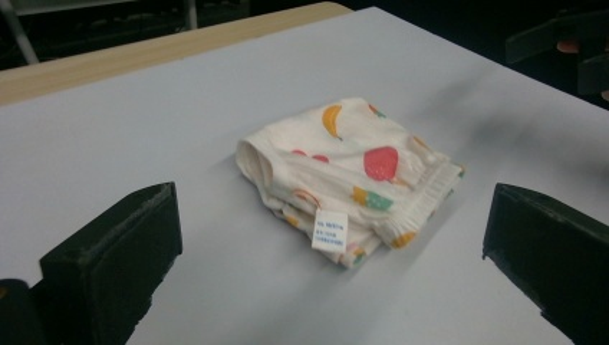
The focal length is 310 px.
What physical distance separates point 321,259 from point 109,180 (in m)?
0.161

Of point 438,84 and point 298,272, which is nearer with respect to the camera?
point 298,272

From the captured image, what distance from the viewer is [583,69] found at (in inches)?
8.36

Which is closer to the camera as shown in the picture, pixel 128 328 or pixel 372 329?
pixel 128 328

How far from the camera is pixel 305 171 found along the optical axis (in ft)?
0.693

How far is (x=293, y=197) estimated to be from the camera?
0.205 metres

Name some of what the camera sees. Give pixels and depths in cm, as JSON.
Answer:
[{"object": "small white label", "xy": [329, 232], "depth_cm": 19.0}]

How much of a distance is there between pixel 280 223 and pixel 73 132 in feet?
0.610

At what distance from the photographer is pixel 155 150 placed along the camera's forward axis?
251 millimetres

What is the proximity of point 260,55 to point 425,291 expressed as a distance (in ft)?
1.039

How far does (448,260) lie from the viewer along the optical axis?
21.8 centimetres

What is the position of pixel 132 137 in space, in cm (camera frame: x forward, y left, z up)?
(25.7, 14.2, 2.9)

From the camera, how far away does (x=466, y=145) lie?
1.045 feet

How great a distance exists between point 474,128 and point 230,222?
0.936ft

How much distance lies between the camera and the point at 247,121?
293mm

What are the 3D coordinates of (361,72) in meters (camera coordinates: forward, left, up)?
(0.393, -0.071, 0.126)

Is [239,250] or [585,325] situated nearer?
[585,325]

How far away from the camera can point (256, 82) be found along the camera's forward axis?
342 mm
